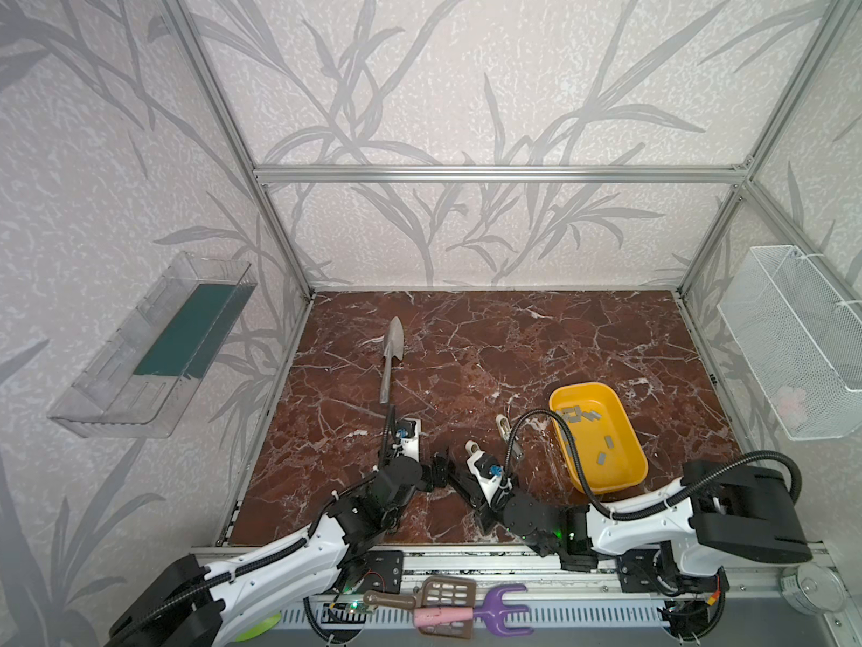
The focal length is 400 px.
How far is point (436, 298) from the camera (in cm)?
122.2
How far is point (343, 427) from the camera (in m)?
0.949
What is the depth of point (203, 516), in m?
0.822
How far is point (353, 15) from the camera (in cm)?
74.0
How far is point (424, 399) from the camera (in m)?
0.997
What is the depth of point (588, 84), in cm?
83.9
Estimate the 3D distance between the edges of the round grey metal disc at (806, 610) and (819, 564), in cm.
8.2
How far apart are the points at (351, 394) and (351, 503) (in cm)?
39.7
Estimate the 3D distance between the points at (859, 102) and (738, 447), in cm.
72.3
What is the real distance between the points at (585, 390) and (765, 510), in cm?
49.8
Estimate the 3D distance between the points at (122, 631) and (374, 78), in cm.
94.4
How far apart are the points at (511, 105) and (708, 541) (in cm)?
85.3
